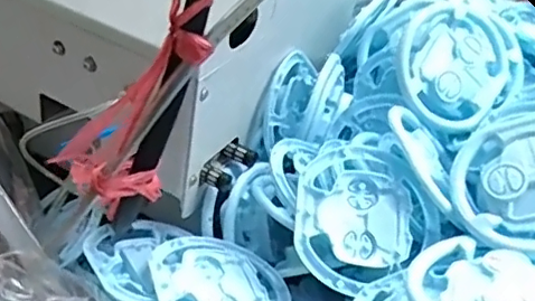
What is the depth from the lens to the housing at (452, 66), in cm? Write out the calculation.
Edges: (458, 3), (458, 133)
Real size across the line of sight ~ 10.7 cm
Size in pixels = 133 - 3 = 130 px
Focal length ~ 630 px
Depth = focal length * real size / size in pixels = 630 * 10.7 / 130 = 51.9 cm
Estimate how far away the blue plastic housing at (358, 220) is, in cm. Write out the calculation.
Edges: (296, 252), (415, 176)
Real size across the line of sight ~ 10.0 cm
Size in pixels = sqrt((415 - 296)**2 + (252 - 176)**2) = 141 px
Depth = focal length * real size / size in pixels = 630 * 10.0 / 141 = 44.7 cm
